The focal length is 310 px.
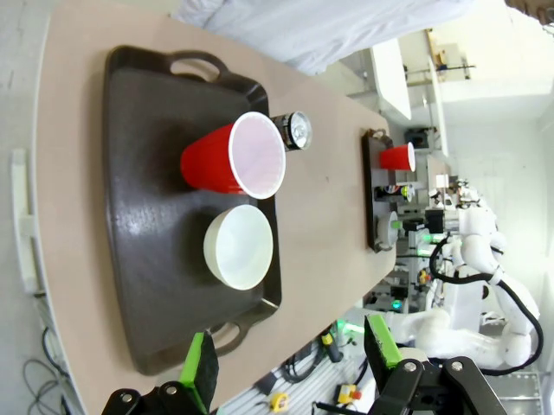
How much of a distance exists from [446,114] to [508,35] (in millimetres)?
1762

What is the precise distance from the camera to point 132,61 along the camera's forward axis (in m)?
0.333

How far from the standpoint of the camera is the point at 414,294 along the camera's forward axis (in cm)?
243.3

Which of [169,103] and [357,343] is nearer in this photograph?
[169,103]

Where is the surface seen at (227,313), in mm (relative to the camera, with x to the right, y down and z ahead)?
(-67, 155, 473)

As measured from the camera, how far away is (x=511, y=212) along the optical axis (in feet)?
14.219

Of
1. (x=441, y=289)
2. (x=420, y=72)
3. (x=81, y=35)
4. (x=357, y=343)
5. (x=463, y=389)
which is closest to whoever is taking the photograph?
(x=463, y=389)

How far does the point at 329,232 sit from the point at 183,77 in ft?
1.613

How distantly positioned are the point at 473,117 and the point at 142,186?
5.371 meters

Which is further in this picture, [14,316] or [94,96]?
[14,316]

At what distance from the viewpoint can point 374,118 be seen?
41.66 inches

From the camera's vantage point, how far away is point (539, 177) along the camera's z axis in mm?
3889

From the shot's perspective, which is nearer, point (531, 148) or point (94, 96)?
point (94, 96)

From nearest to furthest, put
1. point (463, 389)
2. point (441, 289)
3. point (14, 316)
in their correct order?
point (463, 389)
point (14, 316)
point (441, 289)

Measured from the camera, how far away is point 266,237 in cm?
44.7

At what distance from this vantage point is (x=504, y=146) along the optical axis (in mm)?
4234

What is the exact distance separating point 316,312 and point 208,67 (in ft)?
1.810

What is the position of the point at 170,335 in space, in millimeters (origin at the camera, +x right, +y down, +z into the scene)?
(-136, 164, 390)

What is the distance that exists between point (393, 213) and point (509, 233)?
504.1 centimetres

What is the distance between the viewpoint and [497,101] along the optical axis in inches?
132.94

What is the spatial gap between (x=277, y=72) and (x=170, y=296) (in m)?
0.470

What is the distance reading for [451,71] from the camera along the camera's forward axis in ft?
12.388

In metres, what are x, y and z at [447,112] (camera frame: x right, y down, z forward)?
(2.770, -1.584, 4.184)
